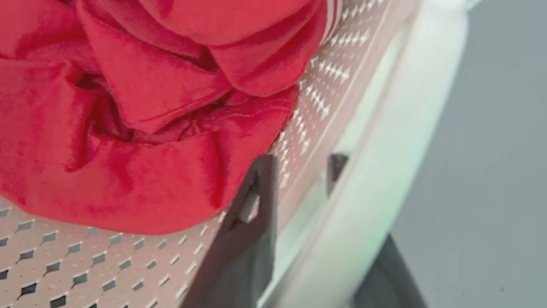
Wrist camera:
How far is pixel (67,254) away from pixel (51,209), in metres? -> 0.022 m
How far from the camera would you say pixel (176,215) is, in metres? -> 0.207 m
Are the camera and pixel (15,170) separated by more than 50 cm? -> nope
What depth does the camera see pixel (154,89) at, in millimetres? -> 192 mm
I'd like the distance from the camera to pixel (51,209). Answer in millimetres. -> 206 mm
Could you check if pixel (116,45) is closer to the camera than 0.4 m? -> yep
